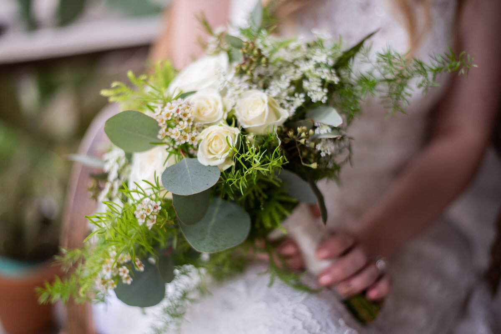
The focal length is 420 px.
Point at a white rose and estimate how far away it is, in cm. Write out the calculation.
Pixel: (199, 74)
Edge pixels: (168, 91), (227, 58)
Size in the image = √((227 − 168)² + (91 − 58)²) = 68 px
Physical size ≈ 7.5 cm
Depth = focal length × physical size ÷ size in the image = 420 × 7.5 ÷ 68 = 46.3 cm
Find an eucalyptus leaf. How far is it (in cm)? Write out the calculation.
Pixel: (218, 227)
Edge pixels: (188, 241), (248, 215)
Size in the image = √((248 − 188)² + (241 − 215)²) = 65 px
Physical size ≈ 6.9 cm
Depth = focal length × physical size ÷ size in the image = 420 × 6.9 ÷ 65 = 44.6 cm
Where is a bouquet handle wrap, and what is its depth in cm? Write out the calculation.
Pixel: (315, 266)
Edge pixels: (291, 214), (370, 322)
Size in the image = √((370 − 291)² + (322 − 214)²) = 134 px
Physical size ≈ 17.9 cm
Depth = focal length × physical size ÷ size in the image = 420 × 17.9 ÷ 134 = 56.1 cm
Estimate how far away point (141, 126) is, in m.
0.433
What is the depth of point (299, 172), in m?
0.462
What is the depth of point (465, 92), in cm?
70.5
